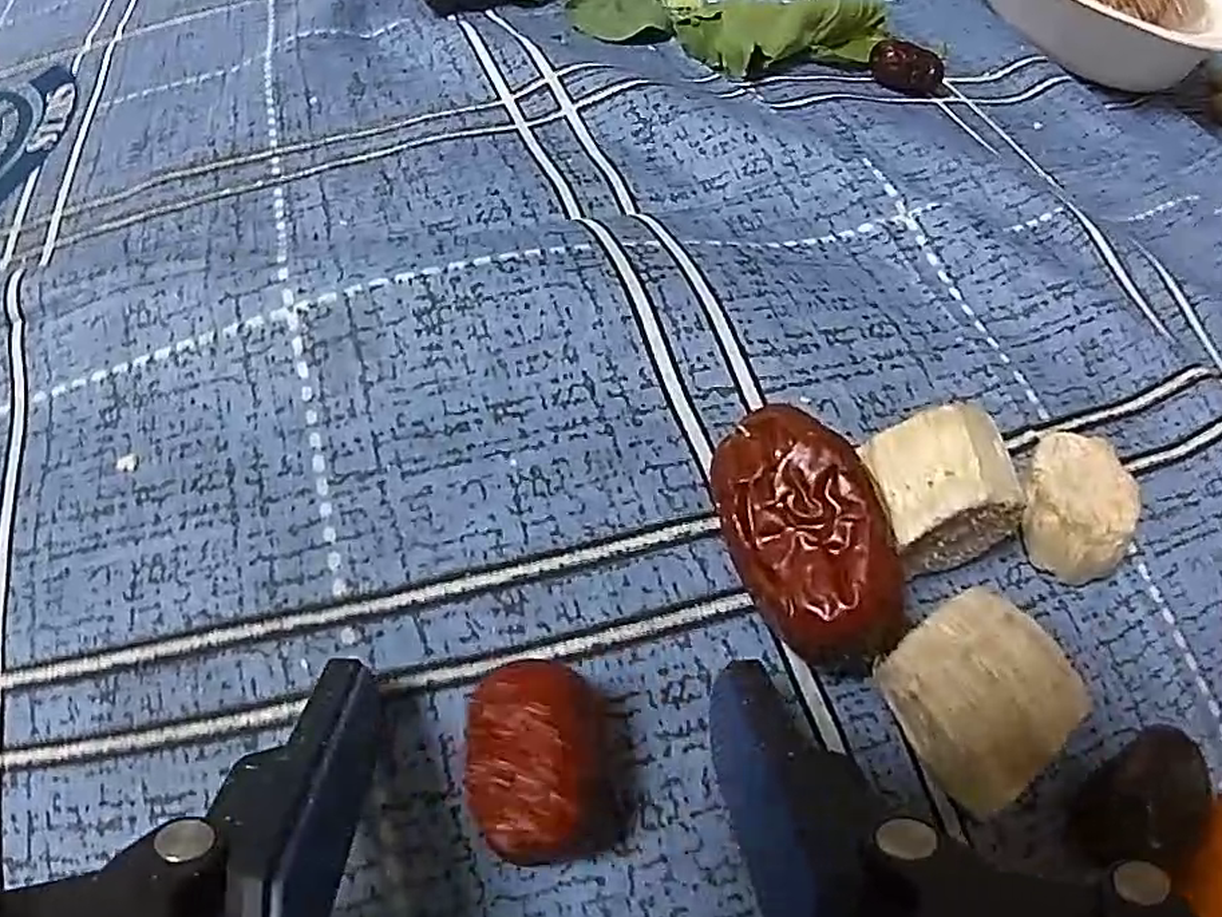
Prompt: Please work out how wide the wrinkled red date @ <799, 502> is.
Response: About 0.025 m.

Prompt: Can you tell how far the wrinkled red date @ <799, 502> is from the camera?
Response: About 0.124 m.

